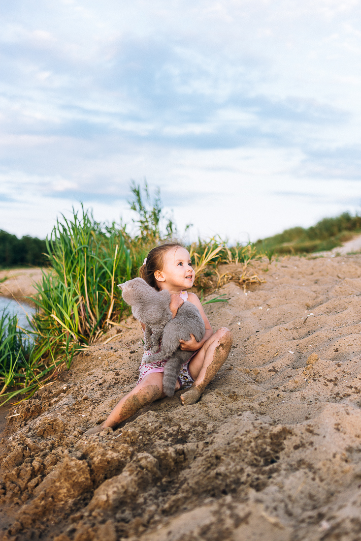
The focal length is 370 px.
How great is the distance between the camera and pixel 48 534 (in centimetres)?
166

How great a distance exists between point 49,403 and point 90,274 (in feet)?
4.85

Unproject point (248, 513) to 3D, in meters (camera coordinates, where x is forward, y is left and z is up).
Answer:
(1.32, -0.24, -0.86)

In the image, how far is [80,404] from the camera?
288cm

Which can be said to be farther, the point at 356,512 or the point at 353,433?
the point at 353,433

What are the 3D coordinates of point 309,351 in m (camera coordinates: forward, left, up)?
(3.00, -1.04, -0.66)

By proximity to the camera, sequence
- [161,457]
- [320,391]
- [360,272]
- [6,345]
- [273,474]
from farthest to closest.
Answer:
[360,272] > [6,345] > [320,391] > [161,457] > [273,474]

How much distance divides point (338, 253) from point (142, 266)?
551 cm

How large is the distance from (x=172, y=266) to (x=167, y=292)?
219 mm

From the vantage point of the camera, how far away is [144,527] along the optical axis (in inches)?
55.2

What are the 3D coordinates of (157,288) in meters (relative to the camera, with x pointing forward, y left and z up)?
(2.92, 0.18, -0.14)

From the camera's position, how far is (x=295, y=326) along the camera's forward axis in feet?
11.5

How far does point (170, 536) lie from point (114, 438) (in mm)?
865

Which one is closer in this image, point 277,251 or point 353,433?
point 353,433

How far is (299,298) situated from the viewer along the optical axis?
416 centimetres

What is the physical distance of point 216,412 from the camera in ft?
7.34

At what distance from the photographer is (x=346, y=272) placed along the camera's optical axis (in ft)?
17.1

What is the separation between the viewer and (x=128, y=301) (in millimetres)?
2605

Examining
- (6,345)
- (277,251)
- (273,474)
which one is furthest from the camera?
(277,251)

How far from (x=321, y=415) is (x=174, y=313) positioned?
3.74 ft

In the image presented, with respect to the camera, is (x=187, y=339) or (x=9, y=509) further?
(x=187, y=339)

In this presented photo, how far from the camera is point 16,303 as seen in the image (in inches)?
245

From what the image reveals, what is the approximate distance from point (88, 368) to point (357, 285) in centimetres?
322
